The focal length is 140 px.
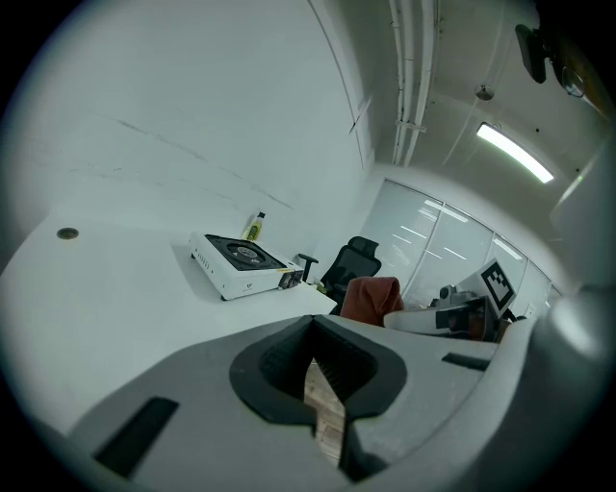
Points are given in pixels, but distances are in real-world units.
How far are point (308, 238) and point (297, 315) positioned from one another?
3.837ft

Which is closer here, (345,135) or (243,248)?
(243,248)

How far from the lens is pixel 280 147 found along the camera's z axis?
0.705 meters

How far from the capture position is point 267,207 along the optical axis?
0.848m

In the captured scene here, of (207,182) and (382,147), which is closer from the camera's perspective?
(207,182)

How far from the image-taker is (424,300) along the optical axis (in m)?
1.996

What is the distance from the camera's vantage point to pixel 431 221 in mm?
2024

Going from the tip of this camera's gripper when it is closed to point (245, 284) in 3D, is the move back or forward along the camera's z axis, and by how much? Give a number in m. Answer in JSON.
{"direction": "forward", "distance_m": 0.221}

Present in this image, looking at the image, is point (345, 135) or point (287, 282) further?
point (345, 135)

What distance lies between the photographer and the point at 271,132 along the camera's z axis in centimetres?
61.1

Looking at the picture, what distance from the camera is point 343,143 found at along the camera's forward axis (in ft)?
4.001

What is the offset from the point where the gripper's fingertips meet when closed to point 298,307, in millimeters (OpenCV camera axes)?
(-43, 146, 341)

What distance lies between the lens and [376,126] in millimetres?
1755

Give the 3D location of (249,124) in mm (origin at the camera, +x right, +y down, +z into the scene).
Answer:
(-263, -536, 502)

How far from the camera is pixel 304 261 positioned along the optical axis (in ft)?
5.350

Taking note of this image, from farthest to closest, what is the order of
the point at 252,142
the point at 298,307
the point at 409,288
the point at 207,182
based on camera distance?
the point at 409,288 → the point at 252,142 → the point at 207,182 → the point at 298,307

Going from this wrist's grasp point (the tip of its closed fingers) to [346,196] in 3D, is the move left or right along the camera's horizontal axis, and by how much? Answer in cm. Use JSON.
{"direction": "right", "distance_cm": 49.3}

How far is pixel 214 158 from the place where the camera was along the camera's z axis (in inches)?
18.30

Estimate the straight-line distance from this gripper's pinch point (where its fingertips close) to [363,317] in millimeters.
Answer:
85

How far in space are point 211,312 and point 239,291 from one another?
0.263 feet

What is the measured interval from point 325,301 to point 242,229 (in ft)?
1.897

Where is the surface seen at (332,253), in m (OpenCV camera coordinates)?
(0.422, 0.133, 2.651)

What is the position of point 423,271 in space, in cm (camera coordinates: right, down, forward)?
(189.3, 42.7, 205.5)

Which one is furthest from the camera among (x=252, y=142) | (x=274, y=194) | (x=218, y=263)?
(x=274, y=194)

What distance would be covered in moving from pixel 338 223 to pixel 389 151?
6.020ft

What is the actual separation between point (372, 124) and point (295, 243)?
6.347 feet

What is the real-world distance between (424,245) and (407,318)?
2.659 meters
